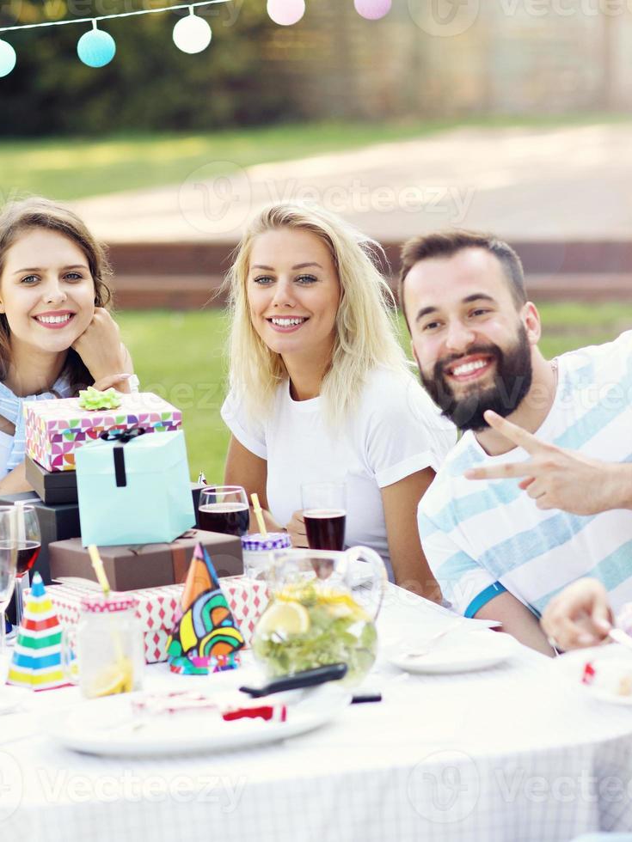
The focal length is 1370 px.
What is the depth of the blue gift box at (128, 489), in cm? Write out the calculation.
Edge pixels: (77, 488), (192, 488)
Physical size: about 22.4 cm
Size in pixels = 192 - 77 = 115 px
Depth = focal length * physical size / size in pixels = 1370 * 22.4 / 115 = 266.9 cm
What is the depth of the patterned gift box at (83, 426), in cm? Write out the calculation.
Edge pixels: (24, 438), (182, 423)
Physical size: about 33.9 cm
Size in pixels = sqrt((182 - 24)^2 + (438 - 423)^2) = 159 px
Depth = focal length * physical size / size in pixels = 1370 * 33.9 / 159 = 292.1 cm
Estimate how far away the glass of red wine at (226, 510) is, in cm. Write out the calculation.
Edge pixels: (195, 510), (249, 510)
Physical size: about 11.5 cm
Size in pixels = 249 - 195 = 54 px
Depth = focal length * physical size / size in pixels = 1370 * 11.5 / 54 = 291.8 cm
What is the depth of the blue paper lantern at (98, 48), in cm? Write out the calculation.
Edge pixels: (81, 62), (110, 34)
Physical size: about 11.5 cm
Size in pixels = sqrt((110 - 81)^2 + (62 - 34)^2) = 40 px
Depth = focal length * physical size / size in pixels = 1370 * 11.5 / 40 = 393.9 cm
